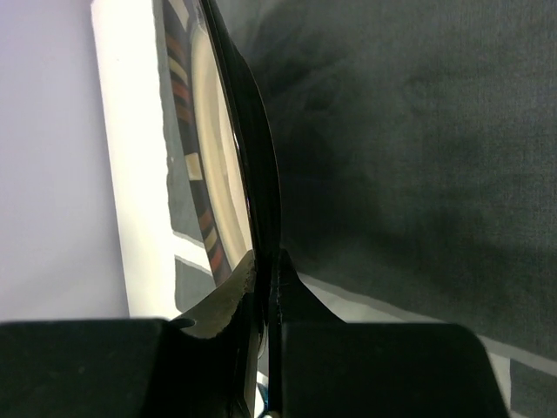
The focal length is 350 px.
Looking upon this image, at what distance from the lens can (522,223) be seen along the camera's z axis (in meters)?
0.141

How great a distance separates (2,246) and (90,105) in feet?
0.971

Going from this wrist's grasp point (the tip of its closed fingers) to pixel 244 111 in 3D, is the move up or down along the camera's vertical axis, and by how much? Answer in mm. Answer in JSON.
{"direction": "up", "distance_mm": 58}

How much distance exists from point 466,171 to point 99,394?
0.164 meters

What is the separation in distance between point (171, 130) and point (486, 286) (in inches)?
14.68

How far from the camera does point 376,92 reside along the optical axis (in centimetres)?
18.7

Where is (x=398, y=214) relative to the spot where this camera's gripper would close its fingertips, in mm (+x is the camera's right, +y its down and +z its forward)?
(69, -18, 37)

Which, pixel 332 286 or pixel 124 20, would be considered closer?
pixel 332 286

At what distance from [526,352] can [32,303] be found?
2.443 ft

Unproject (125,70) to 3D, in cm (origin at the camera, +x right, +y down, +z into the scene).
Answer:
(-24.2, -22.2, 53.5)

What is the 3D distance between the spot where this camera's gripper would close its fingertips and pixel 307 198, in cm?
9.5

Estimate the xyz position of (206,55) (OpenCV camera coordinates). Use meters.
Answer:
(-0.043, -0.091, 0.200)

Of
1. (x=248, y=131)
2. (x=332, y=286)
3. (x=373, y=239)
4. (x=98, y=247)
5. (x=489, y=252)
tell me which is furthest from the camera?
(x=98, y=247)

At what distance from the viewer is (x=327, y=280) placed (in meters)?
0.237

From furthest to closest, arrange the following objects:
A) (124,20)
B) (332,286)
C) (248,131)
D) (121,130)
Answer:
(121,130)
(124,20)
(332,286)
(248,131)

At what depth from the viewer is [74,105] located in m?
0.637

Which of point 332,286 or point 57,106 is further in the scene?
point 57,106

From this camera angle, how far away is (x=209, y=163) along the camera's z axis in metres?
0.249

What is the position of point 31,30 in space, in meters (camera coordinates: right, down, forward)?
(-0.430, -0.314, 0.590)

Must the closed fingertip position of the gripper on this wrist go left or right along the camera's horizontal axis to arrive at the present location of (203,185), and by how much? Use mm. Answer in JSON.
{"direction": "left", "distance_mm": 55}

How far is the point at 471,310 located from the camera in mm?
163

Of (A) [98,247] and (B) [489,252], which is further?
(A) [98,247]

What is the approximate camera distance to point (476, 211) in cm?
15.4

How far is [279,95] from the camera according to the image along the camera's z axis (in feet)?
0.808

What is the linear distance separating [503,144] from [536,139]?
0.011 m

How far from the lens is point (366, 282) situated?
21.0 cm

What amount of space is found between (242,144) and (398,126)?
0.317 feet
